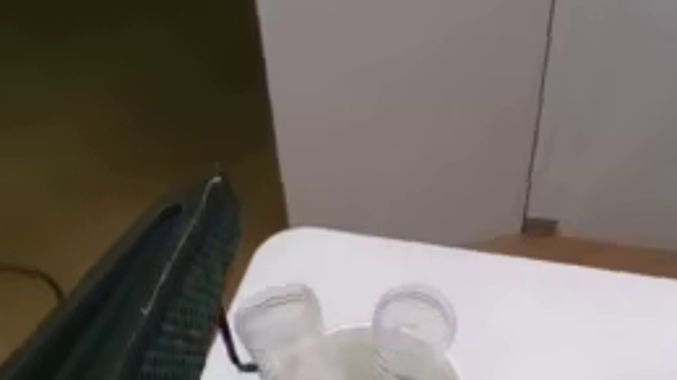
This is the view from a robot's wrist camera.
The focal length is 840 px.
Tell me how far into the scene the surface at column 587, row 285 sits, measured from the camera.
1.5 feet
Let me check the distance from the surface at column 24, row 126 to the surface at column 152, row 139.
0.9 feet
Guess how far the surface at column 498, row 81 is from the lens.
4.0 feet
